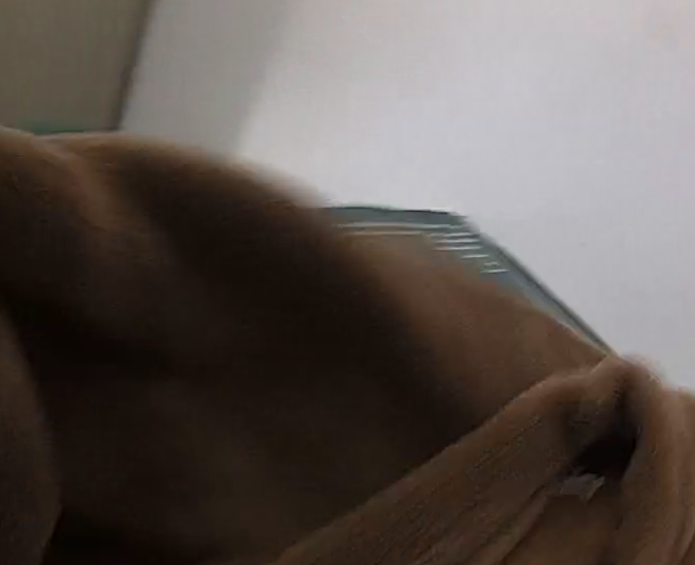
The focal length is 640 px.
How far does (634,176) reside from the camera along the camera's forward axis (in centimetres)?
61.6

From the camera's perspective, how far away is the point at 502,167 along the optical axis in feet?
2.378

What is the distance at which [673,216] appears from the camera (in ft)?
1.930

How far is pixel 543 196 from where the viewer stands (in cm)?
69.2

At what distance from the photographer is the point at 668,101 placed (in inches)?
22.81

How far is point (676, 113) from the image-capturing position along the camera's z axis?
575 mm

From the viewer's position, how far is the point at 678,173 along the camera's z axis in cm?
58.0
